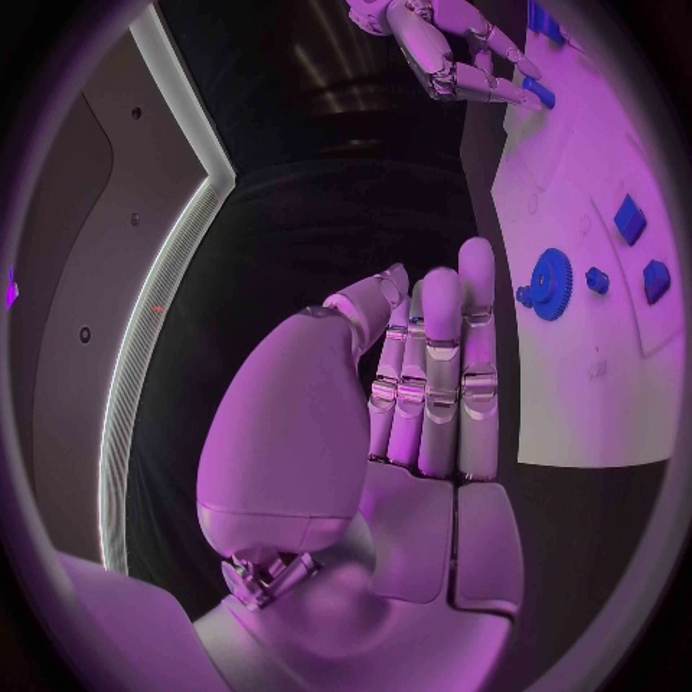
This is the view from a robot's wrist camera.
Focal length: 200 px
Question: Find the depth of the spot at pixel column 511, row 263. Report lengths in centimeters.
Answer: I'd say 24.1 cm.

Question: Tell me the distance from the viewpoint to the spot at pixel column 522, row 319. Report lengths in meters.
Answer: That's 0.213 m.

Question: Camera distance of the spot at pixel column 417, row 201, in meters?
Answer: The depth is 0.793 m.

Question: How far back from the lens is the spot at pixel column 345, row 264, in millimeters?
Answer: 765 mm or so.

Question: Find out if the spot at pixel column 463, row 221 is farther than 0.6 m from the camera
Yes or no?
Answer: yes

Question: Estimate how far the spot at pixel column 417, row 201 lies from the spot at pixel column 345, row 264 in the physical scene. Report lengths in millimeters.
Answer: Roughly 439 mm in a straight line.

